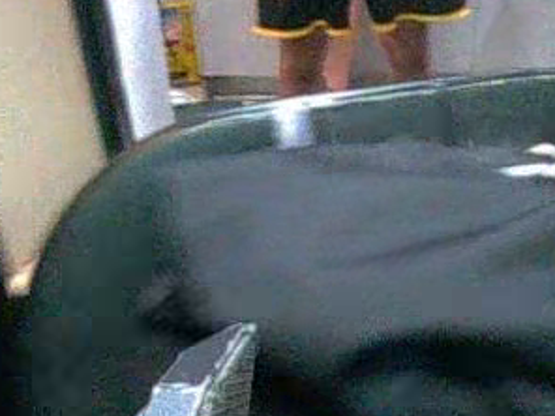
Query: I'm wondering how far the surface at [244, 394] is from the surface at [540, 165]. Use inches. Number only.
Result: 12.1
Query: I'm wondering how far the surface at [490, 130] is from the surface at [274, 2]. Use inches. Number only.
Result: 30.9
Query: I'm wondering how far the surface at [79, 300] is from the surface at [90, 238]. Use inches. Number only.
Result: 1.3
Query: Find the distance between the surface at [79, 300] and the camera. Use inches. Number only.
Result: 15.9
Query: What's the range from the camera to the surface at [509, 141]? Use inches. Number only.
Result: 16.6
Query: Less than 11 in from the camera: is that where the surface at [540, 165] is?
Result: No
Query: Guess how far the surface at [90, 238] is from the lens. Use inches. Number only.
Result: 16.0
